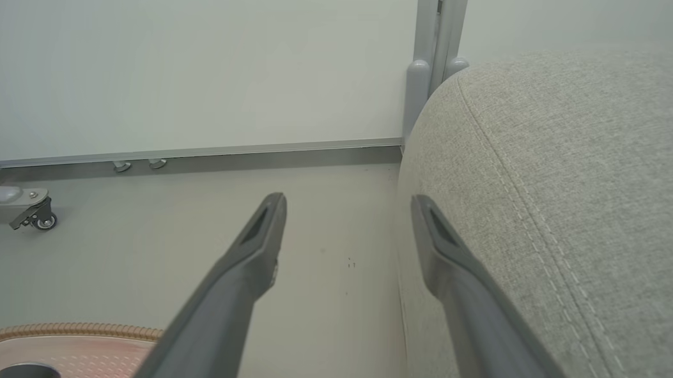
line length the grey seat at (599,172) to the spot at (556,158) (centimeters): 2.1
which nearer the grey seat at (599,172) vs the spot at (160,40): grey seat at (599,172)
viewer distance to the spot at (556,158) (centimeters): 16.5
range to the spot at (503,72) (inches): 9.7
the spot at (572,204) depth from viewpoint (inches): 5.7
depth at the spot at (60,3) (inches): 18.2
